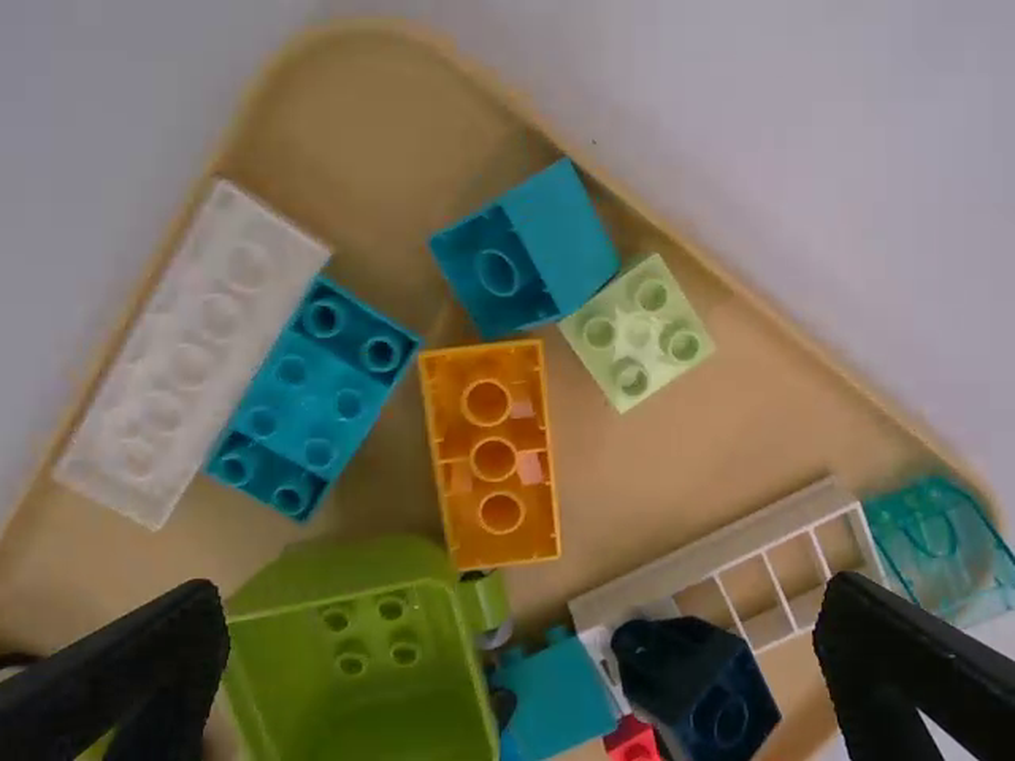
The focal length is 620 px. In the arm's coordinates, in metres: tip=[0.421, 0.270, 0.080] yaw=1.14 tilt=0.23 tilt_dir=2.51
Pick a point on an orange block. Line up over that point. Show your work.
Orange block: pixel (490, 454)
Going straight down, the gripper lands at: (509, 448)
Error right in the image ≈ -0.005 m
Error up in the image ≈ -0.003 m
Image right, in the arm's axes = (cos(yaw), sin(yaw)) = (cos(1.14), sin(1.14)) = (0.418, 0.909)
Image up, in the arm's axes = (-sin(yaw), cos(yaw)) = (-0.909, 0.418)
Move = error right × image right + error up × image up = -0.005 × (0.418, 0.909) + (-0.003) × (-0.909, 0.418) = (0.001, -0.006) m
Target = tip + move = (0.421, 0.270) + (0.001, -0.006) = (0.422, 0.264) m
Distance to move = √(0.001² + (-0.006)²) = 0.006 m
Lined up to begin with (within 0.02 m)? 0.006 < 0.02, so yes
